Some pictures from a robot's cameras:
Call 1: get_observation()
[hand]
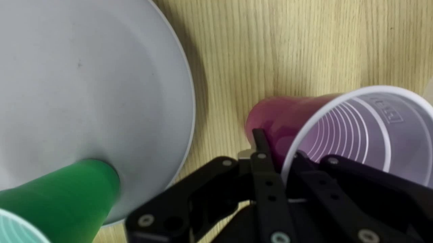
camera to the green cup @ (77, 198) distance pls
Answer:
7.0 inches.
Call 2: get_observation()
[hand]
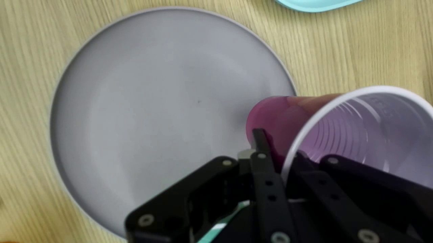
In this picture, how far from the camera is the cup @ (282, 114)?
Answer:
6.1 inches.
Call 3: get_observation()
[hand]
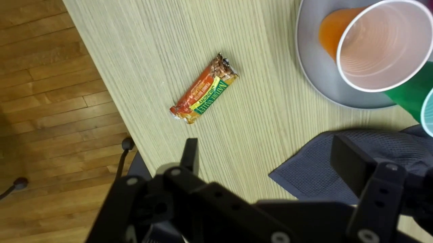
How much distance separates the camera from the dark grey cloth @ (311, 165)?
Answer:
17.9 inches.
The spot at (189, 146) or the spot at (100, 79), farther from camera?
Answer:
The spot at (100, 79).
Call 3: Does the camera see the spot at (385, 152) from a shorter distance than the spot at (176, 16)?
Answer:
No.
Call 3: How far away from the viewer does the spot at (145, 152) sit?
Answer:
18.0 inches.
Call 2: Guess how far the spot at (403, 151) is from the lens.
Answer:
5.9 inches.
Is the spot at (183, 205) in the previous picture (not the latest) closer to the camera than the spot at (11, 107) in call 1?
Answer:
Yes.
